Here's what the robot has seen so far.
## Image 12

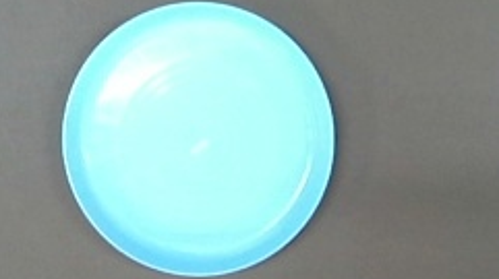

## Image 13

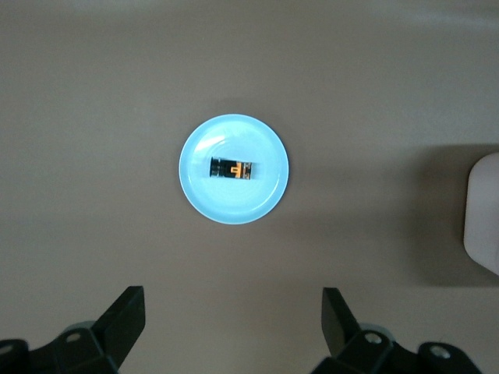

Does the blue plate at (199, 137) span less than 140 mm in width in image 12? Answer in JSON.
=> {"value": false}
